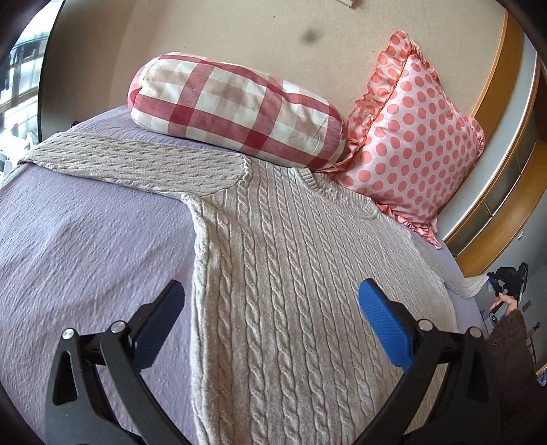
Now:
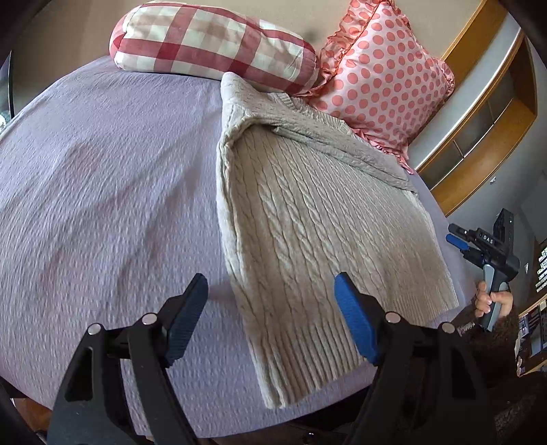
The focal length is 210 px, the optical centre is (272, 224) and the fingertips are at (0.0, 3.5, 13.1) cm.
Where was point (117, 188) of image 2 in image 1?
[98, 290]
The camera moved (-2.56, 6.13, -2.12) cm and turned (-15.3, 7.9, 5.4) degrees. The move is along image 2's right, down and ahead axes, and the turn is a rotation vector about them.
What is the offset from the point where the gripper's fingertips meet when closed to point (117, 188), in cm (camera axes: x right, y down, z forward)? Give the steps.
Same point in image 1: (98, 290)
Lens distortion: too large to triangulate
Depth: about 12.5 cm
Right of the camera: about -11.7 cm
Down from the camera: about -2.8 cm
Offset = (right, down, depth) - fingertips = (-11.7, -2.8, 12.5) - (0.0, 3.5, 13.1) = (-11.7, -6.3, -0.6) cm
Would the fingertips close on that exact spot? no
